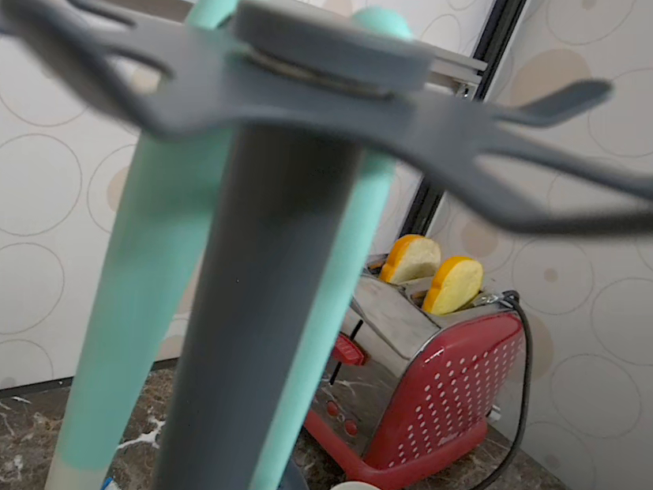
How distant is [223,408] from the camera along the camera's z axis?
87 millimetres

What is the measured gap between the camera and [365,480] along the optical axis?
1.918 ft

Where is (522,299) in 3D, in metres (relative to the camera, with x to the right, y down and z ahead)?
(0.275, 0.075, 0.887)

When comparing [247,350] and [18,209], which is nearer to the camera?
[247,350]

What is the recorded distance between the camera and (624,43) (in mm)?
789

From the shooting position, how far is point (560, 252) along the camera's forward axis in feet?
2.79

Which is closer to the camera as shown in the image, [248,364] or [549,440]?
[248,364]

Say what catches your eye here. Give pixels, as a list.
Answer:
- kitchen utensil rack (238, 330)

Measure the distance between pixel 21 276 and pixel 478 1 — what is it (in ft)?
2.38

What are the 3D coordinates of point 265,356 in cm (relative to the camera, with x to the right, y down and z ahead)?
(-1.0, 1.6, 8.3)

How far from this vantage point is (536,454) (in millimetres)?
884

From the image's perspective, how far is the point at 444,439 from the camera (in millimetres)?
664

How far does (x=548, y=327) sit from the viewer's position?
867 mm

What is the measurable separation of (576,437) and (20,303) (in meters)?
0.76

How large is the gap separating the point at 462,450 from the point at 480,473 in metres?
0.04

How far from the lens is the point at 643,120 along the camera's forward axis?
0.78 meters

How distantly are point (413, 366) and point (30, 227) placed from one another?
1.338 ft

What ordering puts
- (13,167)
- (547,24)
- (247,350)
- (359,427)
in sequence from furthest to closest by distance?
1. (547,24)
2. (359,427)
3. (13,167)
4. (247,350)
